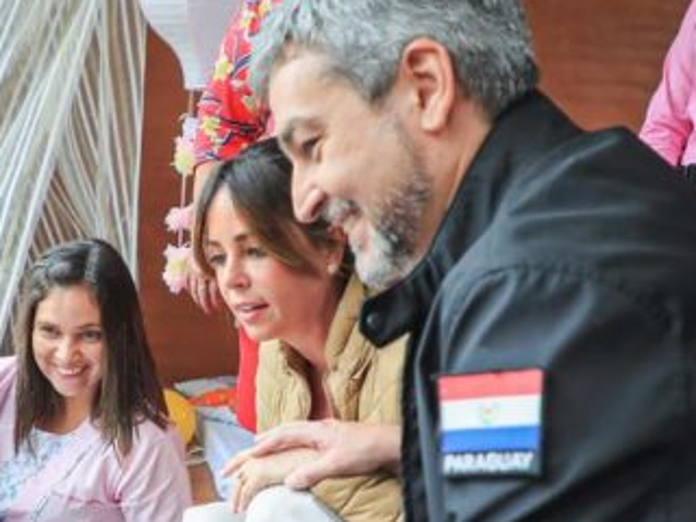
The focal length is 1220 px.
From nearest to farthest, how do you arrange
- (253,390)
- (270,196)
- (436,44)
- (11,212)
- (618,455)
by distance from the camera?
1. (618,455)
2. (436,44)
3. (270,196)
4. (253,390)
5. (11,212)

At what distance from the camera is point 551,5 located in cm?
515

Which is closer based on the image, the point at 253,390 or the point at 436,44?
the point at 436,44

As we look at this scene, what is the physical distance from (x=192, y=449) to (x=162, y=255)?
3.67 feet

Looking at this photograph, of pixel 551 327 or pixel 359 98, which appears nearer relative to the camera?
pixel 551 327

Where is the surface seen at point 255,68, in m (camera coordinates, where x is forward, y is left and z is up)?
(1.20, 0.09, 0.19)

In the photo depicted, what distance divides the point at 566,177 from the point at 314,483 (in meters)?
0.80

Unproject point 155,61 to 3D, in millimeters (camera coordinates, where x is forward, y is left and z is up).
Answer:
(4821, 759, 780)

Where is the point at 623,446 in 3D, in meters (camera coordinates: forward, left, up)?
(0.75, -0.17, -0.11)

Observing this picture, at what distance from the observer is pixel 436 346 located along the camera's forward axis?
0.90 metres

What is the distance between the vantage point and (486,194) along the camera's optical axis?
1.03 metres

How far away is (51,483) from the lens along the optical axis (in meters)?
2.13

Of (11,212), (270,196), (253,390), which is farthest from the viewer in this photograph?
(11,212)

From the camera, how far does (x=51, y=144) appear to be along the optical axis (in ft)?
11.2

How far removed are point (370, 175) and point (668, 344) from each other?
15.6 inches

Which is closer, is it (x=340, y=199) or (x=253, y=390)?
(x=340, y=199)

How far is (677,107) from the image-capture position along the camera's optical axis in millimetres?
2253

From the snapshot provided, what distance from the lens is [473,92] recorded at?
1.07 m

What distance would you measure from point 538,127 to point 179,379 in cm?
400

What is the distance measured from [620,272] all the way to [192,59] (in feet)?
10.6

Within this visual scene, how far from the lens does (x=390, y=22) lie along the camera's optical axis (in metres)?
1.09

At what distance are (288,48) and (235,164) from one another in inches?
26.4

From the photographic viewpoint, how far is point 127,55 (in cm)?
361
